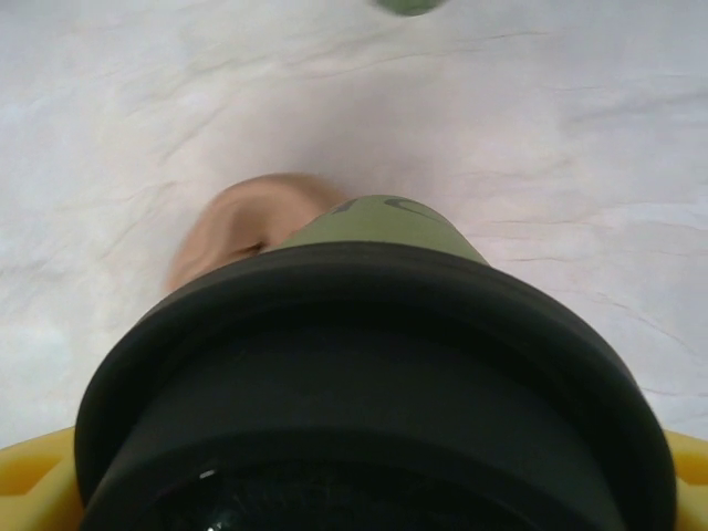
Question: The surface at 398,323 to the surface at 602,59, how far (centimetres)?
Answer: 28.8 centimetres or so.

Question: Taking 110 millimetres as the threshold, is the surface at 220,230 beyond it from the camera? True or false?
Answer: true

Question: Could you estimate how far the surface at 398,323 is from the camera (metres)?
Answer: The depth is 0.063 metres.

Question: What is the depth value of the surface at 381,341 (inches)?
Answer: Around 2.4 inches.

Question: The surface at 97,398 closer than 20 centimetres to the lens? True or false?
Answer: true

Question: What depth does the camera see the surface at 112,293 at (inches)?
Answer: Approximately 13.6 inches.

